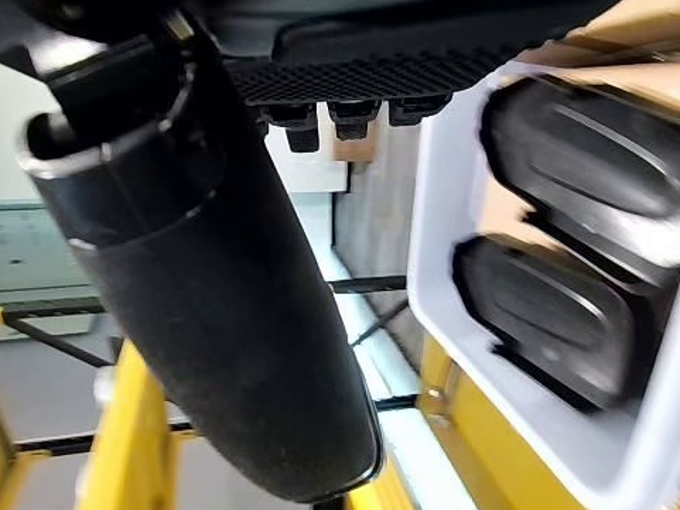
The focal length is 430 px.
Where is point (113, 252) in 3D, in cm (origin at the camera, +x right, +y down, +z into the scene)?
(-3.3, 0.0, 6.0)

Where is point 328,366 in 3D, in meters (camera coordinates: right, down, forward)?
(-0.002, 0.022, 0.082)

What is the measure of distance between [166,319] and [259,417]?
0.025 metres

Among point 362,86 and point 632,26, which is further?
point 632,26

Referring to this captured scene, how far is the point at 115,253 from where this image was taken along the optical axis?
0.060m

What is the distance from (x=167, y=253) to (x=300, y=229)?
0.99 inches

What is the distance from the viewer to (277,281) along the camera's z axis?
7.2 centimetres

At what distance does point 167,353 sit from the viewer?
7.0cm

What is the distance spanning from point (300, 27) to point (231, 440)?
0.235 feet

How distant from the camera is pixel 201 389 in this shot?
73 millimetres

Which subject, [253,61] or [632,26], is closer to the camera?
[253,61]

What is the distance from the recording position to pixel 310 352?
0.078 meters

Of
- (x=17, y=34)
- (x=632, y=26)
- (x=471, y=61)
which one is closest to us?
(x=17, y=34)

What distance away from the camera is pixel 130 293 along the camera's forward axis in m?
0.064

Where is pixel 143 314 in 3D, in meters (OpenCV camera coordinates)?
(-0.031, 0.009, 0.066)

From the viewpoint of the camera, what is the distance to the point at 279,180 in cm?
7.4

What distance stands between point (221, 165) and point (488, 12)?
0.042 metres

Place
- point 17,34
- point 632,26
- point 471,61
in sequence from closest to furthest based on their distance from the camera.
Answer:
1. point 17,34
2. point 471,61
3. point 632,26

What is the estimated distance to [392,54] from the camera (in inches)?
2.63

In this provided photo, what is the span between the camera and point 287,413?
7.8 cm

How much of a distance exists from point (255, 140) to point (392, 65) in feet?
0.086

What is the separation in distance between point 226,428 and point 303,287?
0.030m

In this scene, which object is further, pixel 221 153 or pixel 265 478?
pixel 265 478
